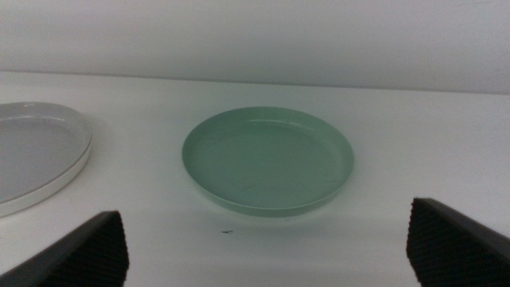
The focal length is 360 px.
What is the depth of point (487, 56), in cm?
58.7
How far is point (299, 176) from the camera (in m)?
0.39
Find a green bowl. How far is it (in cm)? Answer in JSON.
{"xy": [267, 159], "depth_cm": 41.5}
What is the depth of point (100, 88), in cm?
54.5
